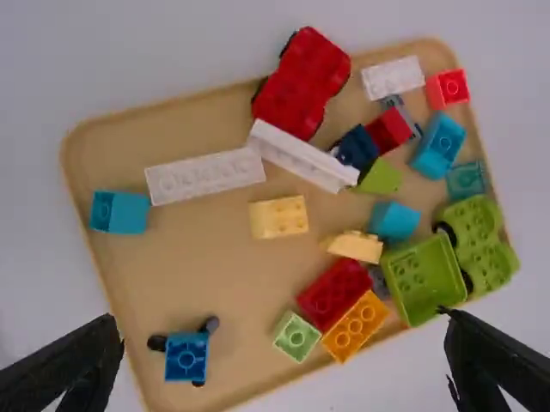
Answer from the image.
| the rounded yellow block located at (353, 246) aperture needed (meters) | 0.023 |
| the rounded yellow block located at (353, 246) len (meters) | 0.047 |
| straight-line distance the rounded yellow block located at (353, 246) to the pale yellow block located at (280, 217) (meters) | 0.067 |
